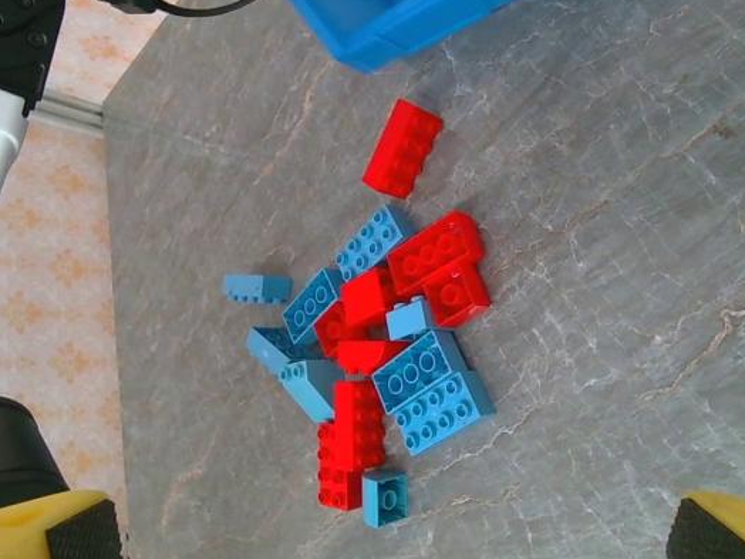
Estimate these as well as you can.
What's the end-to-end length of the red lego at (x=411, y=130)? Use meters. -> 0.063 meters
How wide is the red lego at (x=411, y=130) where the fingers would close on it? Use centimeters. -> 3.6 centimeters
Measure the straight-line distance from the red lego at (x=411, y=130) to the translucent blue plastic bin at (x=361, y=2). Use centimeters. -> 10.7 centimeters
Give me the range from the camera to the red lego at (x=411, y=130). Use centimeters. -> 38.2 centimeters
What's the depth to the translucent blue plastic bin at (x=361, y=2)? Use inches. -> 15.8 inches
